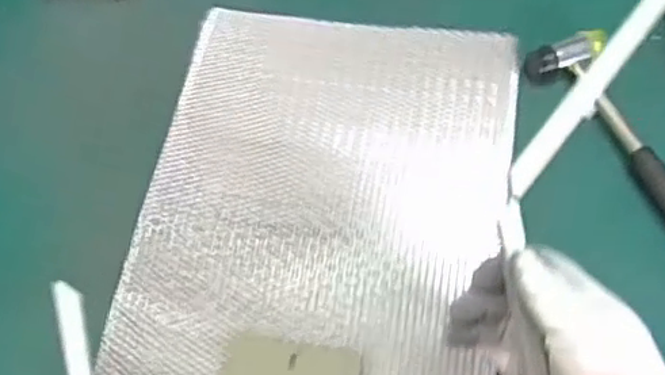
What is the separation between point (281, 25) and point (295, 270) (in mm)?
227

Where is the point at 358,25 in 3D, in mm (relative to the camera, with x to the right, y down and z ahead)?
(20, -129, 659)

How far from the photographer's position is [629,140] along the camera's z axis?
0.565 m

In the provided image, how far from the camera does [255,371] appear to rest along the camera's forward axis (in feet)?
1.601

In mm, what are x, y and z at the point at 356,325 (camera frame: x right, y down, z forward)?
(16, 90, 509)

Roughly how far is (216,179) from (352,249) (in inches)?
4.47

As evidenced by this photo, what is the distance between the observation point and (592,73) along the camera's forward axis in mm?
477

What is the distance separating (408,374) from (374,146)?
17.7 centimetres

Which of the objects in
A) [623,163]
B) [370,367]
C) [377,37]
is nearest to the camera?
[370,367]

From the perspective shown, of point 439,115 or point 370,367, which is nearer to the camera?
point 370,367

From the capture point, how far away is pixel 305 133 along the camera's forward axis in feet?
1.955

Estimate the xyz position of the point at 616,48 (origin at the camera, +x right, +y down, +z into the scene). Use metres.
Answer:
(0.166, -0.080, 0.483)

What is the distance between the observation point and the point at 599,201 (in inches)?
21.09

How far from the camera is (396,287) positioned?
524 millimetres

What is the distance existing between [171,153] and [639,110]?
346mm

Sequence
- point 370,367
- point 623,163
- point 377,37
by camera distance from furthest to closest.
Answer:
point 377,37 → point 623,163 → point 370,367

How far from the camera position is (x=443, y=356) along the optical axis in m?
0.495

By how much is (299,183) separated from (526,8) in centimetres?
24.7

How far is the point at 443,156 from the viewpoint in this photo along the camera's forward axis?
1.906 feet

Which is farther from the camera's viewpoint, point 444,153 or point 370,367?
point 444,153

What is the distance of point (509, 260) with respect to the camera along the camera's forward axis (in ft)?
1.428

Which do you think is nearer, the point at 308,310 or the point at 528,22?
the point at 308,310

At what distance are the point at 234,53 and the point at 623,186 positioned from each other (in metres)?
0.308
